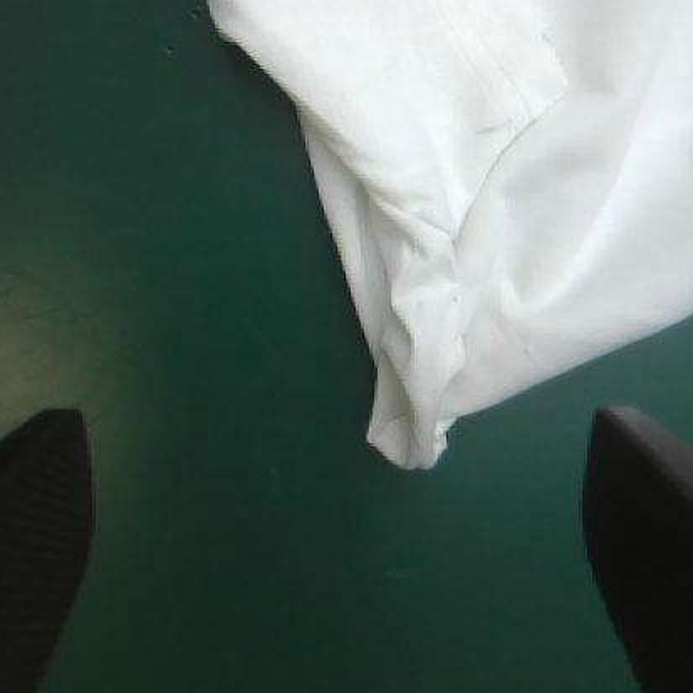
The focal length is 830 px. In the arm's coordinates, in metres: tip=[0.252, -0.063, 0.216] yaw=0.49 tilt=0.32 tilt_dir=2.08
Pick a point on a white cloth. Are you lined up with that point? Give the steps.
White cloth: at (583, 101)
Spot straight below the gripper: (344, 326)
Gap right in the picture ~ 0.075 m
Gap up in the picture ~ 0.069 m
Picture right, in the arm's axes = (cos(yaw), sin(yaw)) = (cos(0.49), sin(0.49)) = (0.882, 0.471)
Picture up, in the arm's axes = (-sin(yaw), cos(yaw)) = (-0.471, 0.882)
Move = gap right * picture right + gap up * picture up = 0.075 * (0.882, 0.471) + 0.069 * (-0.471, 0.882) = (0.034, 0.096) m
Target = tip + move = (0.252, -0.063) + (0.034, 0.096) = (0.286, 0.033) m
Distance to move = sqrt(0.034**2 + 0.096**2) = 0.102 m
Lined up (within 0.02 m)? 0.102 >= 0.02, so no
